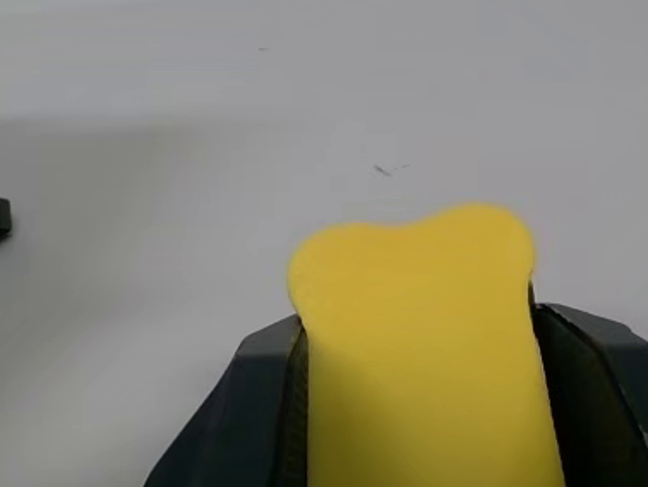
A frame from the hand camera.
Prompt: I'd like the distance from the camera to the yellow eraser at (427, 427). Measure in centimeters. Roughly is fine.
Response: approx. 8 centimeters

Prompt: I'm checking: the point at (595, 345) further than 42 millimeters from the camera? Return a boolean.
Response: true

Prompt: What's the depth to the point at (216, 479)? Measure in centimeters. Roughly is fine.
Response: approx. 6 centimeters

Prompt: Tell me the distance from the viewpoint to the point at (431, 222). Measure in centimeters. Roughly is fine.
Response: approx. 11 centimeters

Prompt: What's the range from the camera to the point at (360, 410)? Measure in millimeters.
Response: approx. 84 millimeters

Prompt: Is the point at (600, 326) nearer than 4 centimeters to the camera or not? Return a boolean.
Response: false

